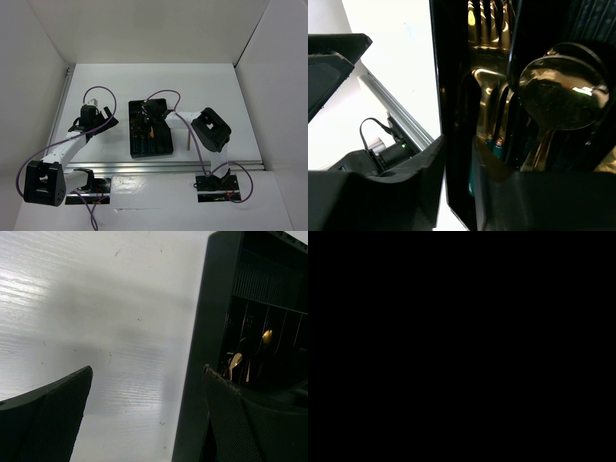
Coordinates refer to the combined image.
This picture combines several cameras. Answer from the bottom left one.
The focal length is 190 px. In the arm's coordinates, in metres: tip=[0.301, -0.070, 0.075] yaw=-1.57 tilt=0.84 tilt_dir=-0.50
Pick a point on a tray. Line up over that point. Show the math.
Tray: pixel (202, 351)
Where the gripper would land: (120, 353)
Error right in the picture ≈ 0.093 m
Error up in the picture ≈ 0.000 m
Picture right, in the arm's axes = (cos(yaw), sin(yaw)) = (cos(-1.57), sin(-1.57)) = (0.001, -1.000)
Picture up, in the arm's axes = (-sin(yaw), cos(yaw)) = (1.000, 0.001)
Move = error right * picture right + error up * picture up = 0.093 * (0.001, -1.000) + 0.000 * (1.000, 0.001) = (0.000, -0.093) m
New position = tip + move = (0.301, -0.070) + (0.000, -0.093) = (0.301, -0.163) m
Distance to move = sqrt(0.000^2 + (-0.093)^2) = 0.093 m
Lined up already (within 0.02 m)? 0.093 >= 0.02, so no
